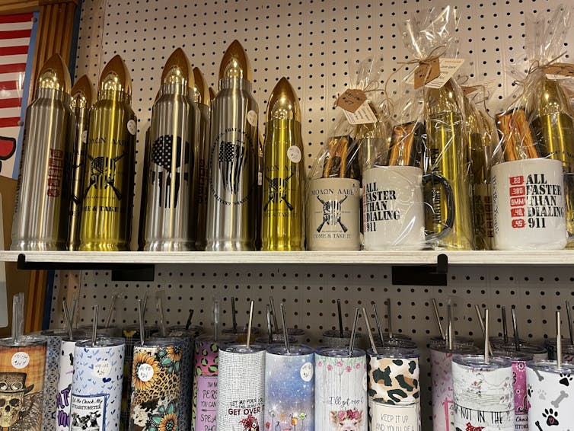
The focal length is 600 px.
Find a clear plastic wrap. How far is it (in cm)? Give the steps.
Pixel: (535, 148)
Endpoints: (528, 248), (546, 17)
Size in the image = √((546 - 528)² + (248 - 17)²) = 232 px
Real size ≈ 30.5 cm
Depth = focal length · real size / size in the image = 600 · 30.5 / 232 = 78.9 cm
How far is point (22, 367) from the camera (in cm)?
84.6
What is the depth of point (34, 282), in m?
1.203
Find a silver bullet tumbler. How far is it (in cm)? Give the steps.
Pixel: (233, 158)
Endpoints: (230, 250), (236, 40)
Size in the image = √((236 - 230)² + (250 - 40)²) = 210 px
Real size ≈ 31.7 cm
Depth = focal length · real size / size in the image = 600 · 31.7 / 210 = 90.6 cm
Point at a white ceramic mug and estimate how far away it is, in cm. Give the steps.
Pixel: (529, 205)
Endpoints: (526, 159), (531, 249)
Size in the image = √((531 - 526)² + (249 - 159)²) = 90 px
Real size ≈ 11.4 cm
Depth = focal length · real size / size in the image = 600 · 11.4 / 90 = 76.0 cm
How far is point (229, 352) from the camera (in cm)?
81.3
